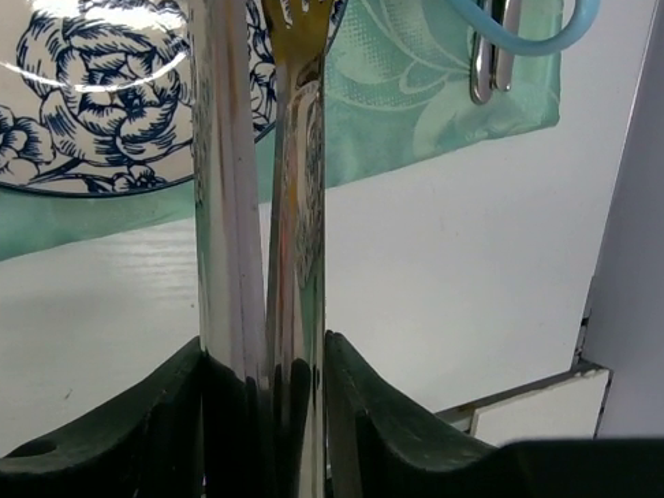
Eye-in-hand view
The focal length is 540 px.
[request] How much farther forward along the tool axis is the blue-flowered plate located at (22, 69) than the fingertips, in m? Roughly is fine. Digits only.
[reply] 0.09
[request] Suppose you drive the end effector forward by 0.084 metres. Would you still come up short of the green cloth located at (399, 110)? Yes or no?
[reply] Yes.
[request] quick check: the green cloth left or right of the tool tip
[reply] right
